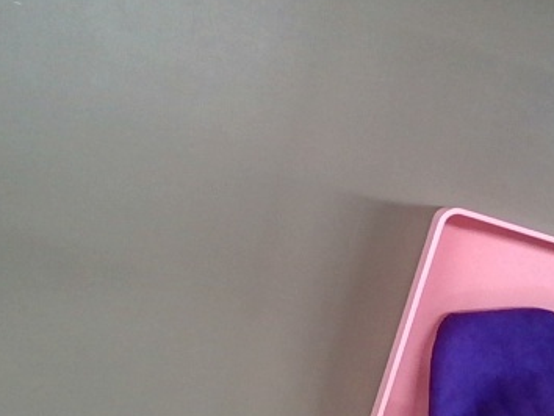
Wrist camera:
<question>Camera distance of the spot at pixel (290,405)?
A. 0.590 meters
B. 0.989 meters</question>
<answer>A</answer>
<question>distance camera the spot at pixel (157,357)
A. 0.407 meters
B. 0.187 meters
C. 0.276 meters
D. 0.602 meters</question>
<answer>D</answer>
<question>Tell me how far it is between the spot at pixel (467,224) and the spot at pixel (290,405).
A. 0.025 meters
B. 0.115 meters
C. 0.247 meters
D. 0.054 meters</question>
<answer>C</answer>
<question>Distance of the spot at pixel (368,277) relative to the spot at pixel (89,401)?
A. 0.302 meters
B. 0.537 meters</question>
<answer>A</answer>
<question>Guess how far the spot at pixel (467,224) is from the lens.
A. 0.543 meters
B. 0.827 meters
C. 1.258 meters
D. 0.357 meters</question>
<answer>A</answer>
